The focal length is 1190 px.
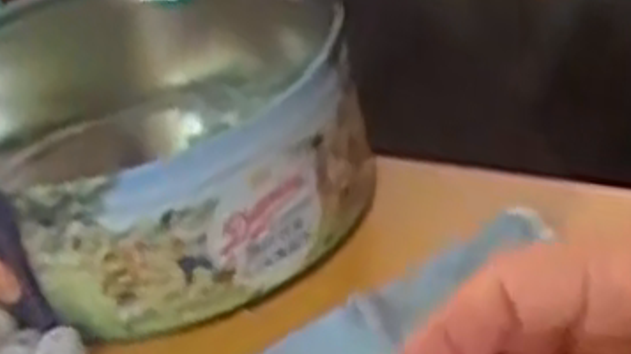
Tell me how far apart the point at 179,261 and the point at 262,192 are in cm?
4.2

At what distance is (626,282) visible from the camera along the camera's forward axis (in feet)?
0.913

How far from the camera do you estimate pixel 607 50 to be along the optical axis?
0.748 meters

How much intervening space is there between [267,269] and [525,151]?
0.464m

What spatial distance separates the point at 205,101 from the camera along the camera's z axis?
61.1cm

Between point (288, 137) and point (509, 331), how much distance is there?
0.606ft

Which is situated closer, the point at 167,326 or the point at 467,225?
the point at 167,326

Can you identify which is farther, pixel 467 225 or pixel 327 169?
pixel 467 225

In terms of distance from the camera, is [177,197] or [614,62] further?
[614,62]

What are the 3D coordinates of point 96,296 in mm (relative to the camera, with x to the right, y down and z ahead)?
(-81, 44, 445)

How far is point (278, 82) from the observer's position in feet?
1.944

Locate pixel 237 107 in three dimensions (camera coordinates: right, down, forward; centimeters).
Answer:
(-3.9, -3.5, 60.8)

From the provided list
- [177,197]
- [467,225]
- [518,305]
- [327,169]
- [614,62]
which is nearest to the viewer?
[518,305]

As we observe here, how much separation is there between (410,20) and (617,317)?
1.750 ft

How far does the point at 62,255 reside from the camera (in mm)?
434

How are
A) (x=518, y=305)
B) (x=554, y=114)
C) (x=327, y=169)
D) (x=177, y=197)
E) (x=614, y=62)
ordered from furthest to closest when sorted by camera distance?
(x=554, y=114), (x=614, y=62), (x=327, y=169), (x=177, y=197), (x=518, y=305)

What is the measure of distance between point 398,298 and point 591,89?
1.284 ft

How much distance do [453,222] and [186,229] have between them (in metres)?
0.145

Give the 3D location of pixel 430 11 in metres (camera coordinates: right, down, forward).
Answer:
(0.076, -0.108, 0.784)

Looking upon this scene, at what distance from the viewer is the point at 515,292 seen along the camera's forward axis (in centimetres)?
28.7

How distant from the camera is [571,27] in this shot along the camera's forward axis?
737 millimetres

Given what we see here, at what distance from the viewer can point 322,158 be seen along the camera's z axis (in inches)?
18.51

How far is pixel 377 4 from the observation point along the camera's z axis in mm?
797
